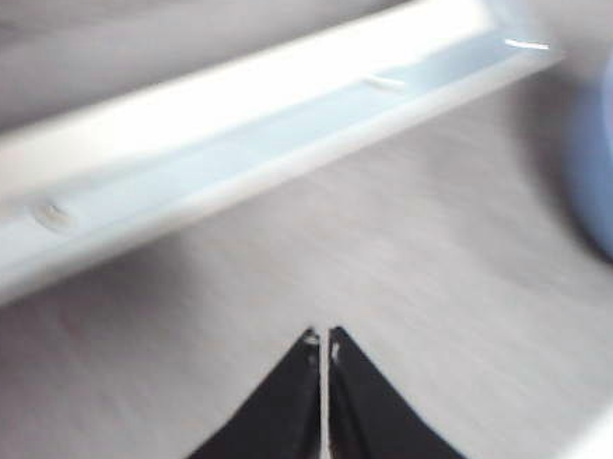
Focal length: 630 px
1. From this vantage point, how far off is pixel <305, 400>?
Around 9.1 centimetres
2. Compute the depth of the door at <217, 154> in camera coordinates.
Around 20.2 centimetres
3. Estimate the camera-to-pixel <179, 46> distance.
Around 25.5 centimetres
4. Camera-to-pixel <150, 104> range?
Around 20.1 centimetres
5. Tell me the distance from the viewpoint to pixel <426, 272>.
Around 27.2 centimetres
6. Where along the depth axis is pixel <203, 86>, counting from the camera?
Around 21.0 centimetres
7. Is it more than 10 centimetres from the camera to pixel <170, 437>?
Yep
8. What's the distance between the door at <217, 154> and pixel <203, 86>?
Around 2.6 centimetres
